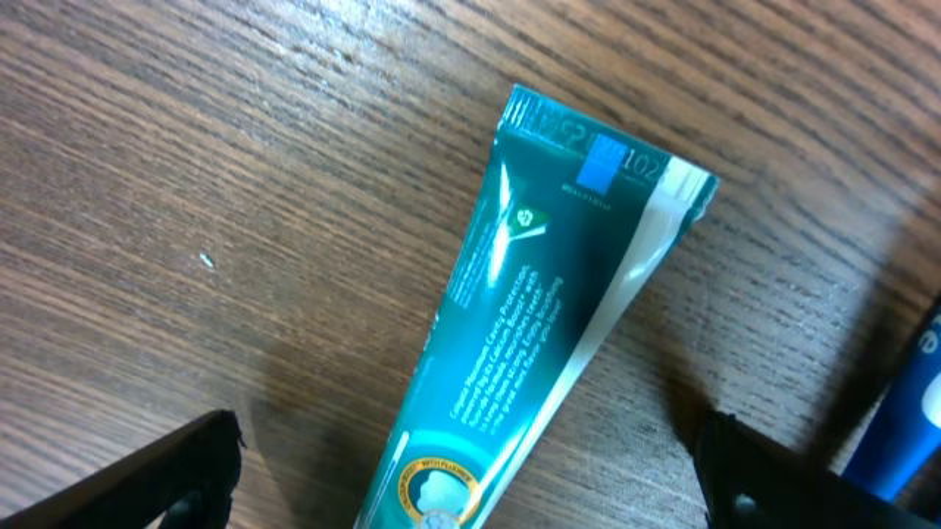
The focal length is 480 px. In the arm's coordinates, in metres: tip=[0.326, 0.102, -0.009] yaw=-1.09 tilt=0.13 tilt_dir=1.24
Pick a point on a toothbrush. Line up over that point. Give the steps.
Toothbrush: pixel (900, 441)
Spot straight below the gripper: (466, 434)
Gap right in the picture ≈ 0.077 m
Gap up in the picture ≈ 0.009 m
Picture right, in the arm's axes = (cos(yaw), sin(yaw)) = (cos(-1.09), sin(-1.09)) = (0.462, -0.887)
Picture up, in the arm's axes = (-sin(yaw), cos(yaw)) = (0.887, 0.462)
Move = gap right * picture right + gap up * picture up = 0.077 * (0.462, -0.887) + 0.009 * (0.887, 0.462) = (0.044, -0.064) m
Target = tip + move = (0.326, 0.102) + (0.044, -0.064) = (0.370, 0.038) m
Distance to move = sqrt(0.044^2 + (-0.064)^2) = 0.078 m
Lined up before the move (within 0.02 m)? 0.078 >= 0.02, so no
